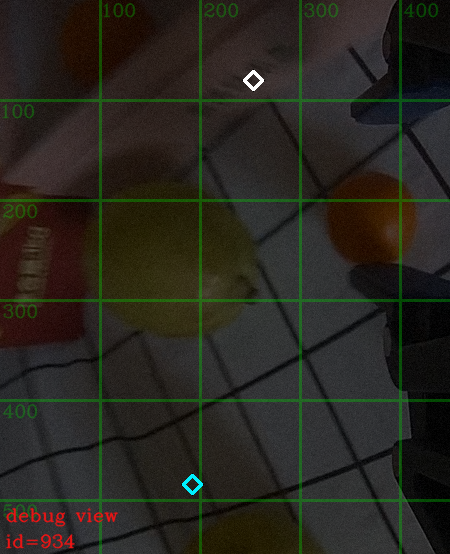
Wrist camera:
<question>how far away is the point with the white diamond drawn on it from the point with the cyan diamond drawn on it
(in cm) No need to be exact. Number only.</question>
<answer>18</answer>
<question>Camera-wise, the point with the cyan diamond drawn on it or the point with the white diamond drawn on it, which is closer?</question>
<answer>point with the white diamond drawn on it</answer>
